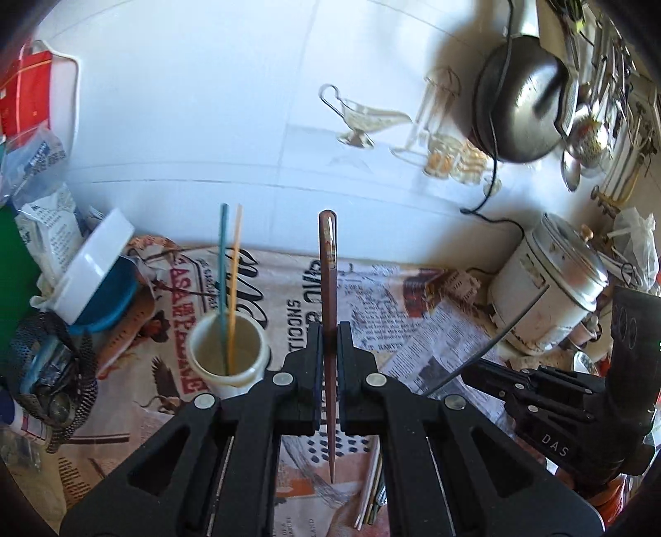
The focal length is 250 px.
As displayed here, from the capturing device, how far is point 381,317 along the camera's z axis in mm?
451

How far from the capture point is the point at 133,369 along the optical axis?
0.258 meters

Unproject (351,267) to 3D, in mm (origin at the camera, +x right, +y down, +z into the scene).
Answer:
(36, 2, 446)

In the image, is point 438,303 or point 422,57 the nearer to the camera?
point 422,57

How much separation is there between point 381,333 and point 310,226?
218 millimetres

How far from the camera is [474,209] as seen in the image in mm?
425

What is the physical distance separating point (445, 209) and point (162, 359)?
1.743 ft

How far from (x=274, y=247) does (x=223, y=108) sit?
24.5 cm

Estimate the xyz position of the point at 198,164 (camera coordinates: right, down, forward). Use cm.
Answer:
(-18.8, -14.5, 30.5)

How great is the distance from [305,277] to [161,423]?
348 millimetres

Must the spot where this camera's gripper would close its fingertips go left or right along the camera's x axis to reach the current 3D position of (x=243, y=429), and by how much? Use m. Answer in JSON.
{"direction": "left", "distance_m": 0.023}

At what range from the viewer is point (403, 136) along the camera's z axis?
324mm

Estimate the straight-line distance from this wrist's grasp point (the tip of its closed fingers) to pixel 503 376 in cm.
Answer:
12.8

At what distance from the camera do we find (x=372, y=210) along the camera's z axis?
0.410 meters

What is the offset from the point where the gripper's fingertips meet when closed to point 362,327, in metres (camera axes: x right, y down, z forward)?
(0.054, 0.070, 0.293)

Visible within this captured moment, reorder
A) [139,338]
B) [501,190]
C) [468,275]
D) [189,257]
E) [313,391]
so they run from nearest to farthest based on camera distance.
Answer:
[313,391] → [139,338] → [189,257] → [501,190] → [468,275]

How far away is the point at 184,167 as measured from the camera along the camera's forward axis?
0.303 meters

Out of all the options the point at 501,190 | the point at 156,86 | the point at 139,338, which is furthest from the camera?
the point at 501,190

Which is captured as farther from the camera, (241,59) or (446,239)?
(446,239)

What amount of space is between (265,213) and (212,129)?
15.7 centimetres

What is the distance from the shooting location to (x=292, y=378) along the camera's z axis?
0.257ft

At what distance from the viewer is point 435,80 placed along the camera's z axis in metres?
0.262

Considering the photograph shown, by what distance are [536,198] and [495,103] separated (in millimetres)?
331

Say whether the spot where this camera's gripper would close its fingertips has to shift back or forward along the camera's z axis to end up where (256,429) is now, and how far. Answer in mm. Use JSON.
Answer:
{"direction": "back", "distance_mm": 75}

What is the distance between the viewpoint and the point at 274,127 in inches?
11.55

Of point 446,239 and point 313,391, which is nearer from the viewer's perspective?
point 313,391

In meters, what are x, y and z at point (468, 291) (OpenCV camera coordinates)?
(0.301, 0.055, 0.500)
